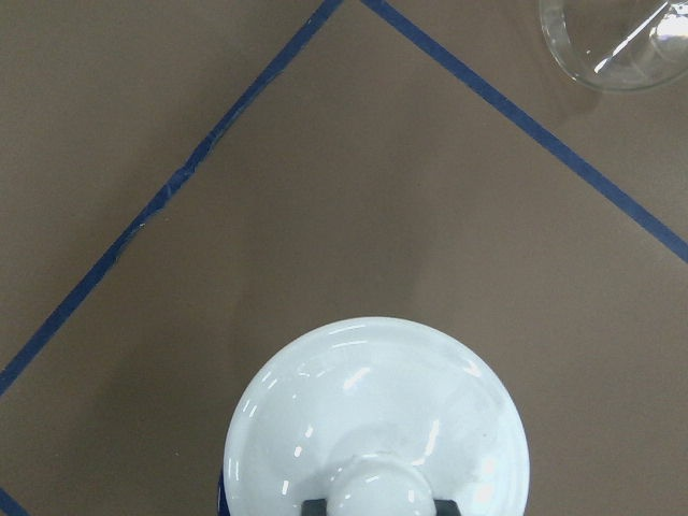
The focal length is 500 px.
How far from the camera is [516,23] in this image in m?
0.320

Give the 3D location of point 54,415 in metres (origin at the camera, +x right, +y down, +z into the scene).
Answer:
(-0.181, 0.096, 0.311)

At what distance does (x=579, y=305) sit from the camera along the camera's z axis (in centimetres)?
30.9

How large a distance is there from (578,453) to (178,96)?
1.100 feet

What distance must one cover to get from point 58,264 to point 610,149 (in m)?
0.355

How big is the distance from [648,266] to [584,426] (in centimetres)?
10.7

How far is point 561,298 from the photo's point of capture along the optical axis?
30.9 centimetres

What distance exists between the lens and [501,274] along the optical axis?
0.311 meters

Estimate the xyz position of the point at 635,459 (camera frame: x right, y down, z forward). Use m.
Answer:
(0.178, 0.122, 0.304)

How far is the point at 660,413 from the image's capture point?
1.002ft

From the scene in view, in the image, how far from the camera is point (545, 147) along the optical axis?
31.4 cm

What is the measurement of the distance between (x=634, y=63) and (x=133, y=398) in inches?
14.93

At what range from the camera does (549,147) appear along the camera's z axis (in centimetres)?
31.4

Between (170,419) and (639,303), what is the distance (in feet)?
0.979

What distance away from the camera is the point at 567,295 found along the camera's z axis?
30.9 cm

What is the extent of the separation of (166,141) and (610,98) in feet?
0.928

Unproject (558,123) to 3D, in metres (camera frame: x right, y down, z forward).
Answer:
(0.135, -0.087, 0.315)

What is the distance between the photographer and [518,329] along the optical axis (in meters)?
0.309
